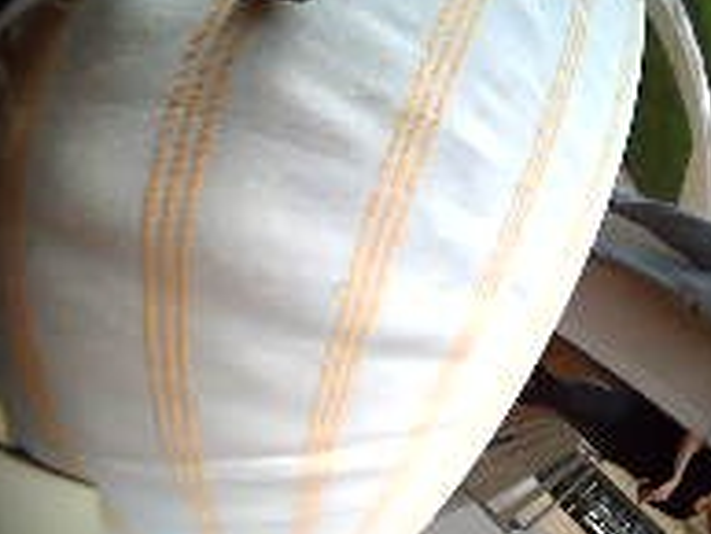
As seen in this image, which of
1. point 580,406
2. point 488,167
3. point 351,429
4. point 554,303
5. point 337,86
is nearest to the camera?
point 337,86

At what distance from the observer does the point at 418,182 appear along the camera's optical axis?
9.2cm

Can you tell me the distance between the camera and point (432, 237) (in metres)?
0.102

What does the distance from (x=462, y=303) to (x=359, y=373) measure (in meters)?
0.056

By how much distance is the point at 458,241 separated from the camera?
0.106 meters

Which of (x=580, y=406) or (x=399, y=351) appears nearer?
(x=399, y=351)

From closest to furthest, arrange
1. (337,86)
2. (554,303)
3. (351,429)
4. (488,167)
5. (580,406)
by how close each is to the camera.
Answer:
1. (337,86)
2. (488,167)
3. (351,429)
4. (554,303)
5. (580,406)

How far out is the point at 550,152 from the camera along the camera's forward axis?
10.7 cm

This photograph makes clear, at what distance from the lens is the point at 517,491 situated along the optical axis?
2642 mm

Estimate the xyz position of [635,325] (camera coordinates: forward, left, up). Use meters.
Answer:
(0.868, -1.300, -0.244)

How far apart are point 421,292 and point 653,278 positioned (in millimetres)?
1280

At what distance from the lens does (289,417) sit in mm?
106

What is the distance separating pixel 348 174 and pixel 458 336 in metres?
0.092

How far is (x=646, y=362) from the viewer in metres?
0.778

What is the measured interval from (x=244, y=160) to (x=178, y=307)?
4.7 centimetres

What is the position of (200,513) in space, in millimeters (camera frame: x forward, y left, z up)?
(107, 94, -130)

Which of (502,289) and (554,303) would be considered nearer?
(502,289)

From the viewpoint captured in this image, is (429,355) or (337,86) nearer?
(337,86)

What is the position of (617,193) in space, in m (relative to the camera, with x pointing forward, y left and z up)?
(0.861, -1.109, 0.364)

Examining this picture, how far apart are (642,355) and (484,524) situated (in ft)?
9.680

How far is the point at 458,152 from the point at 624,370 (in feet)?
5.060

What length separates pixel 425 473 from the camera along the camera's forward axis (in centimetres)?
17.0

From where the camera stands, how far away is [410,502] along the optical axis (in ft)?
0.610
